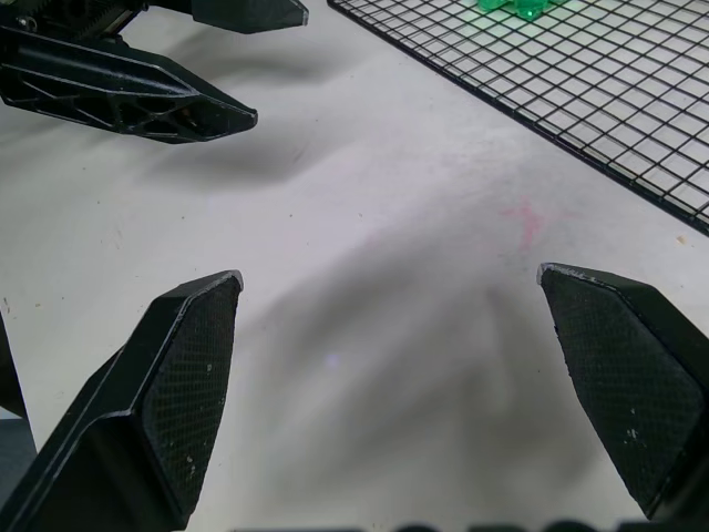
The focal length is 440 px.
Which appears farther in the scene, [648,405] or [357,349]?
[357,349]

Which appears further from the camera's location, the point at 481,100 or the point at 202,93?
the point at 481,100

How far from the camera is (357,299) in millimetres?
157

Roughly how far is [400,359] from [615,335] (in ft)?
0.25

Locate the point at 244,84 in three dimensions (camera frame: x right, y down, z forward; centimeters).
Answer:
(-5.8, -10.0, 24.2)

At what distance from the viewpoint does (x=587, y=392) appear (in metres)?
0.09

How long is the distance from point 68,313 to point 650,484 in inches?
7.57

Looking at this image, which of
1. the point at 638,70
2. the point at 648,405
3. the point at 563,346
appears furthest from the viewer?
the point at 638,70

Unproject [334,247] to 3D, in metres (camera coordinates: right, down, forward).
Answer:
(-0.006, -0.007, 0.172)

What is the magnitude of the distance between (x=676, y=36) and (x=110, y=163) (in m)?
0.30

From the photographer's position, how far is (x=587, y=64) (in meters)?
0.22

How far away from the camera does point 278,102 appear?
0.23 meters

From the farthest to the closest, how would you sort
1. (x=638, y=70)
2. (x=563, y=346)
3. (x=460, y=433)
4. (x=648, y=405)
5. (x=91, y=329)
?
1. (x=638, y=70)
2. (x=91, y=329)
3. (x=460, y=433)
4. (x=563, y=346)
5. (x=648, y=405)

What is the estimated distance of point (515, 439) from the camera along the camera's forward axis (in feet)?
0.40

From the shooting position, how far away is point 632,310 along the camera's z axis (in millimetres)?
71

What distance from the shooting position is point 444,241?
167mm

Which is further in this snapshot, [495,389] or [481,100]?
[481,100]

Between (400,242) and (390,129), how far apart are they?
69mm

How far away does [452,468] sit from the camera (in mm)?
120

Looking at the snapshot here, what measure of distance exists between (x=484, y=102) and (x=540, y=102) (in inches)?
1.02

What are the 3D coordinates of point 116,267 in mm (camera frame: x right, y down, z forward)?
(-97, 1, 183)

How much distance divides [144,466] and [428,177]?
156mm

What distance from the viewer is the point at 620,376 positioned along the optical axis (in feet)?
0.24
